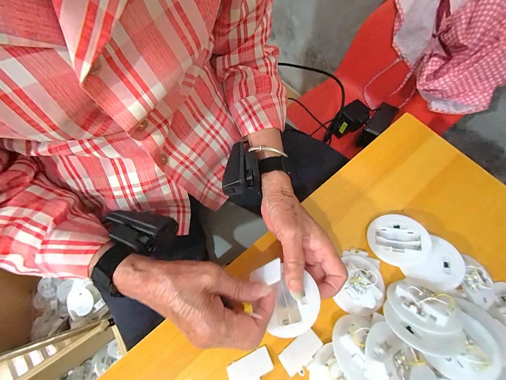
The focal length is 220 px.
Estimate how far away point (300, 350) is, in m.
0.24
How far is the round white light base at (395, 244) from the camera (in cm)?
28.4
